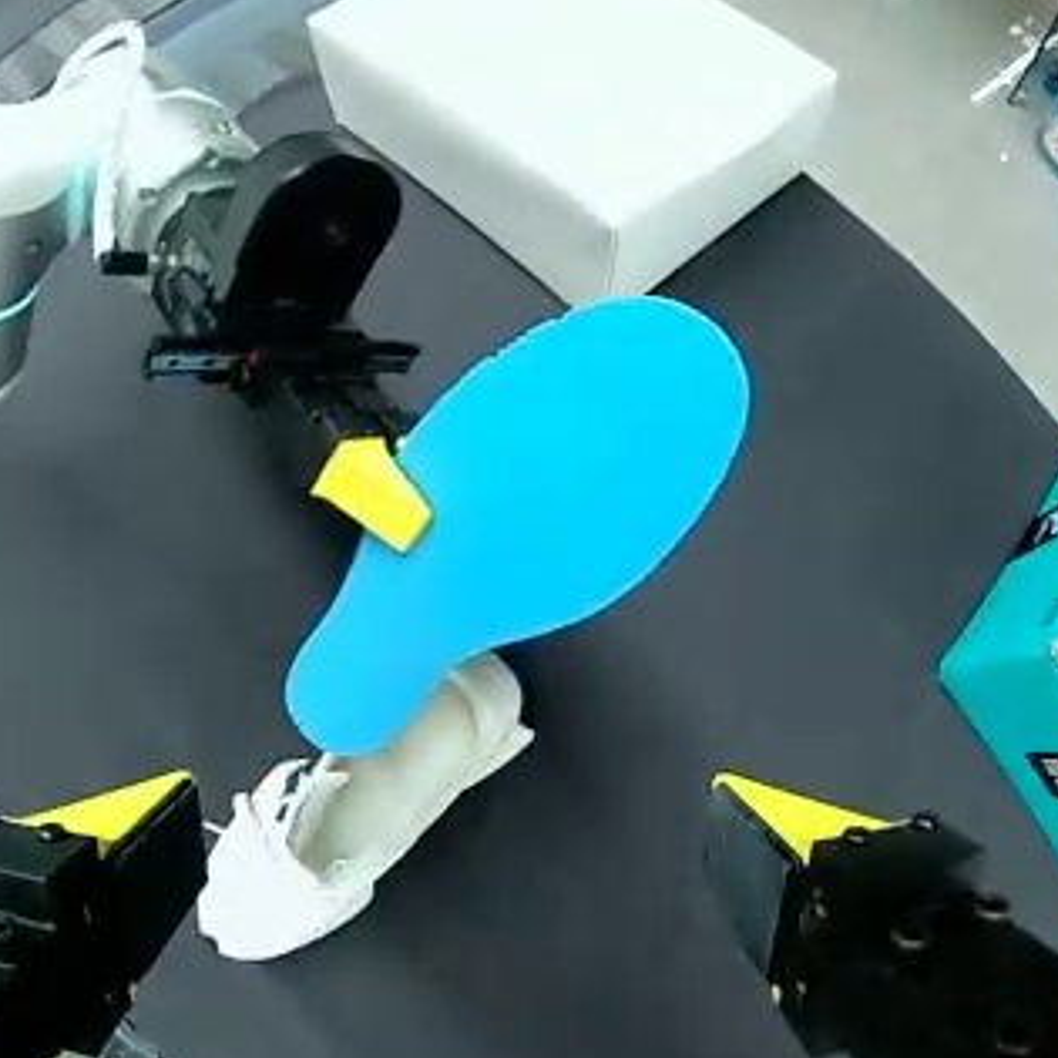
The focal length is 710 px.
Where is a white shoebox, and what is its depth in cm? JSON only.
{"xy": [589, 105], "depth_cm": 45.2}
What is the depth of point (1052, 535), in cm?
41.9
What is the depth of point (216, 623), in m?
0.522
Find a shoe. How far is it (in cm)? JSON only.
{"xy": [320, 831], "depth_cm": 38.7}
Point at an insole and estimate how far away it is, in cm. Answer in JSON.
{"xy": [565, 461], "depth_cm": 21.4}
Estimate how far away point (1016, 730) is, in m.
0.391
